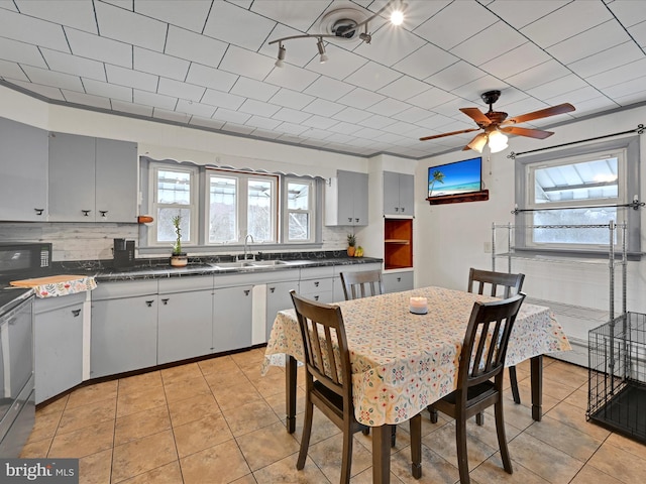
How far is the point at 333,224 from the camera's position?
15.1 ft

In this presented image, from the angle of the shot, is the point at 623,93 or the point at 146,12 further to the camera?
the point at 623,93

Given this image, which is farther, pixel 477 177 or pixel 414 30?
pixel 477 177

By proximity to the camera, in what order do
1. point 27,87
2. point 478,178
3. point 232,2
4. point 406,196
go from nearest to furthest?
point 232,2, point 27,87, point 478,178, point 406,196

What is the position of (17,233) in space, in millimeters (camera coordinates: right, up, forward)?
(-2688, 76, 2826)

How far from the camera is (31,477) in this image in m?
1.58

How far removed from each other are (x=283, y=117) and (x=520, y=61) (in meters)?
2.06

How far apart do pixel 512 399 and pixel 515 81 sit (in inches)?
97.6

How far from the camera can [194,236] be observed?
3.81 meters

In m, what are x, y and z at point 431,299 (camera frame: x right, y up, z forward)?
(0.84, -0.45, 2.48)

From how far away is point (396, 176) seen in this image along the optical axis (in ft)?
15.5

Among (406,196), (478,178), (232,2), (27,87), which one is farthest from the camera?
(406,196)

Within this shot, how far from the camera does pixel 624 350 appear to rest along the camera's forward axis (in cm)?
264

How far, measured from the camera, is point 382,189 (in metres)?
4.61

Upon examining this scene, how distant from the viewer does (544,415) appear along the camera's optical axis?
2303 mm

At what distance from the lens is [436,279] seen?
4711 mm

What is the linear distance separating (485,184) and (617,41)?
7.06 ft

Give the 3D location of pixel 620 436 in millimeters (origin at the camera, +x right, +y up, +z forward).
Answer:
(1917, -1253, 2070)

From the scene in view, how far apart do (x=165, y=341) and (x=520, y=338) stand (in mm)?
2927

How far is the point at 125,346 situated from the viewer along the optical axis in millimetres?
2848

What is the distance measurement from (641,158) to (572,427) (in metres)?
2.38

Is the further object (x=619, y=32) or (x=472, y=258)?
(x=472, y=258)

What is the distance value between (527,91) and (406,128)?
1.19m
